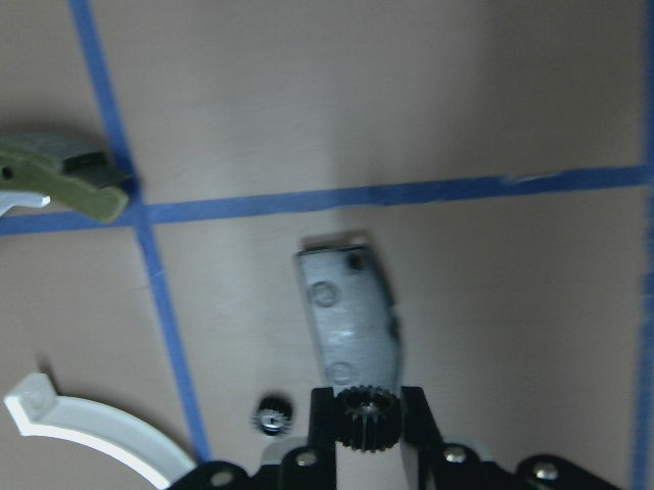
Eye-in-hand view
The point at column 100, row 190 sits 210 millimeters from the camera.
The z-distance from the camera to the point at column 378, row 286 is 226 millimeters.
A straight line from the point at column 201, row 457 to the point at column 98, row 287 would be 119 millimeters long.
Seen from the camera, of the point at column 201, row 457 and the point at column 178, row 221 the further one is the point at column 201, row 457.
The distance separating the point at column 518, row 119 and the point at column 315, row 300 is roughly 122 millimeters.
